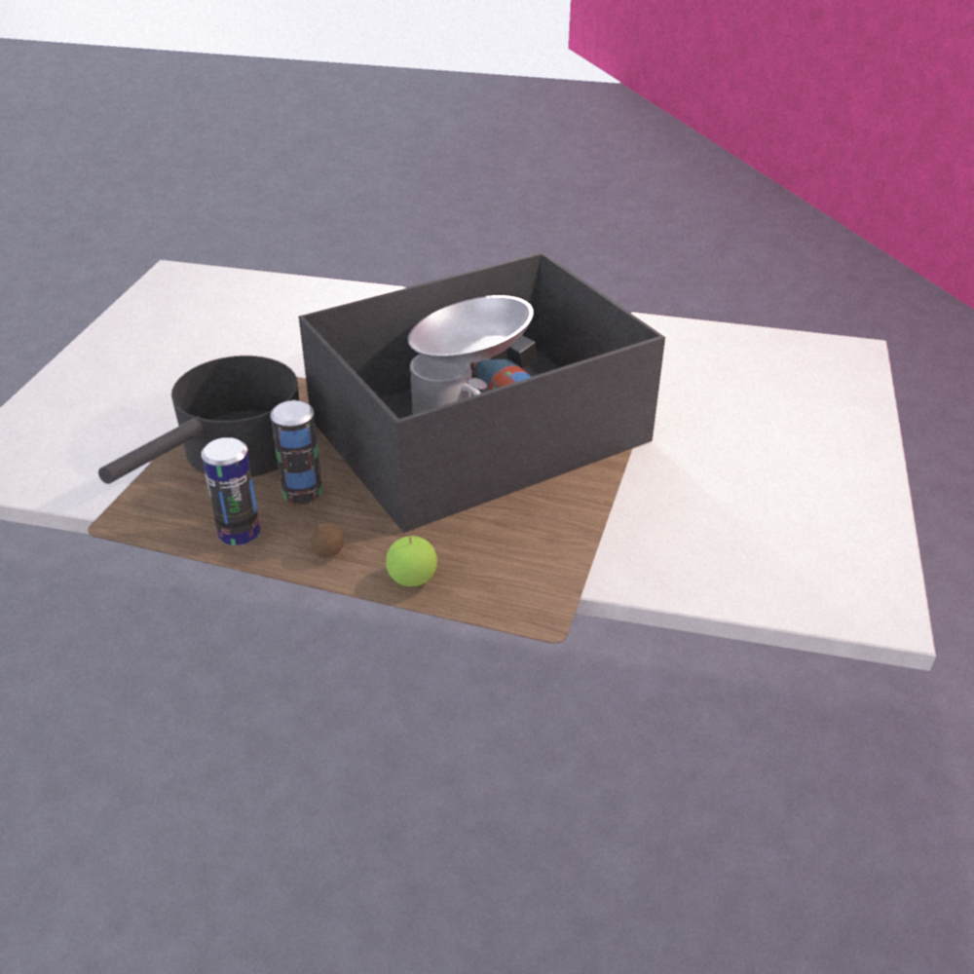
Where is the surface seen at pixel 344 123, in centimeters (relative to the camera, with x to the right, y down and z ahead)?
(-67.5, -172.2, 487.2)

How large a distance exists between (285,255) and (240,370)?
2391 millimetres

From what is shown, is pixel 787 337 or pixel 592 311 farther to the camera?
pixel 787 337

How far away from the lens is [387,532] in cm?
131.3

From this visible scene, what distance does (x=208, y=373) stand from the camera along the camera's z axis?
4.806 ft

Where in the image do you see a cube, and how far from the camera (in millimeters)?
[522, 352], 1495 millimeters

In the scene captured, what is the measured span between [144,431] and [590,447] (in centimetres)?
64.2

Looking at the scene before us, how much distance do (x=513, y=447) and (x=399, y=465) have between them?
0.547 ft

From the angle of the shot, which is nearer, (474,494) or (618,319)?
(474,494)

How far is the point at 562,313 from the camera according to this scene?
1567 millimetres

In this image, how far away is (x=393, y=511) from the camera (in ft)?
4.333

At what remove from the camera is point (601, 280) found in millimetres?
3606

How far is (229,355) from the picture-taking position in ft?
5.443

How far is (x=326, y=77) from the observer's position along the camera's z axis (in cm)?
543.4

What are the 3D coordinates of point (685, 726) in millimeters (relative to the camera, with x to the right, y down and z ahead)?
(398, 480, 2065)

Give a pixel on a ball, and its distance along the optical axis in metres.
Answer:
(326, 541), 1.246 metres

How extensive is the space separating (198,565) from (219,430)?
3.818 feet

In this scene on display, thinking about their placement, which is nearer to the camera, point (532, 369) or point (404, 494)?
point (404, 494)

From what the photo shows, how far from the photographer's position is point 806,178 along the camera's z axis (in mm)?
4126
